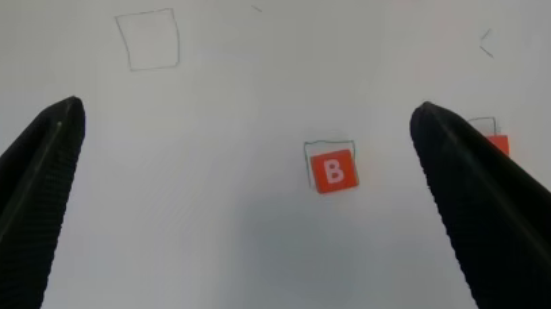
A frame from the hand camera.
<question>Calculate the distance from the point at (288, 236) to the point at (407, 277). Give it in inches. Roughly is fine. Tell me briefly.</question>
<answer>Between the point at (288, 236) and the point at (407, 277), the distance is 4 in.</answer>
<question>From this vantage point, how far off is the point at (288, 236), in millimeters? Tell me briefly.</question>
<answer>The point at (288, 236) appears at a camera distance of 361 mm.</answer>
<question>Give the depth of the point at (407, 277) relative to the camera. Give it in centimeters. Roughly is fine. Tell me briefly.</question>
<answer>The point at (407, 277) lies at roughly 37 cm from the camera.</answer>
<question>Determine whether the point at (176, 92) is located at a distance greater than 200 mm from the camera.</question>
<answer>Yes.</answer>
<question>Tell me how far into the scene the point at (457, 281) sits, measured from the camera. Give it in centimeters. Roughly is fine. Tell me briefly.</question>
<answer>The camera sees the point at (457, 281) at a depth of 37 cm.</answer>
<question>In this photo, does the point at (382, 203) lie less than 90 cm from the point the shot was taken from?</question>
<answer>Yes.</answer>
